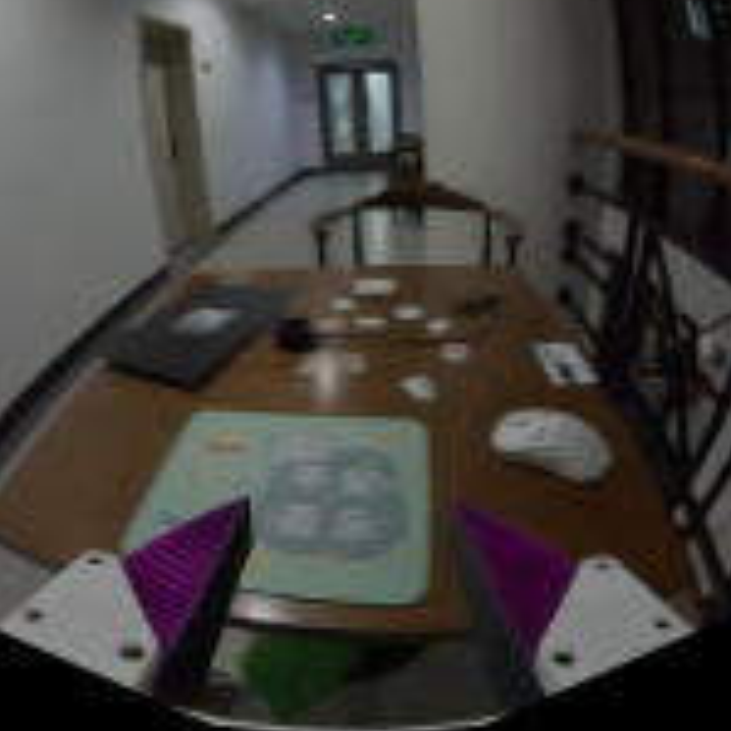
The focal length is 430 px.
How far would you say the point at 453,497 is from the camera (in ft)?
1.21

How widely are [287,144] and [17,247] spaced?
17.556 ft

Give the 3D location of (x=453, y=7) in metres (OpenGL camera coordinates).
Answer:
(0.368, 1.401, -1.211)

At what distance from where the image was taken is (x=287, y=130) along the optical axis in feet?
19.40

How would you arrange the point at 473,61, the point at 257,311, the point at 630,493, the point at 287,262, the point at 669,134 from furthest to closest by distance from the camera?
the point at 669,134 → the point at 287,262 → the point at 473,61 → the point at 257,311 → the point at 630,493

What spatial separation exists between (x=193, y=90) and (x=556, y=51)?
10.144 feet

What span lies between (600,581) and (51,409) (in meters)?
2.26

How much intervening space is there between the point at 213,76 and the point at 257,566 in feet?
14.28

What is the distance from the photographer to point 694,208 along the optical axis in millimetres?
3253

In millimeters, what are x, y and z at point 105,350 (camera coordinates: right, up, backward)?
(-407, 21, -586)

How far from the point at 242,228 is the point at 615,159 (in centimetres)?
439.3

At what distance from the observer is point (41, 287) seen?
5.556ft

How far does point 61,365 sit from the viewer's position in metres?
1.90

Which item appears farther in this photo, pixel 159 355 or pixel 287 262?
pixel 287 262

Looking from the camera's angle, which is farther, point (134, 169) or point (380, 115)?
point (380, 115)

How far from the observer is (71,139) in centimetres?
167.6

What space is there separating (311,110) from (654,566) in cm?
744.2

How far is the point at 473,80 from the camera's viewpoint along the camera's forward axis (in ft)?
4.44

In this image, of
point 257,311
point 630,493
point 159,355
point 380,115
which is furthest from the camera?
point 380,115

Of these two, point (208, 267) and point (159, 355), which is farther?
point (208, 267)

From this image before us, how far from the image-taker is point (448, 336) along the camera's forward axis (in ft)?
2.01

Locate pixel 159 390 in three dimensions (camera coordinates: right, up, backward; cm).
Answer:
(-27.1, -3.4, -52.2)

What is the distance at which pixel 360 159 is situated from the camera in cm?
660.3
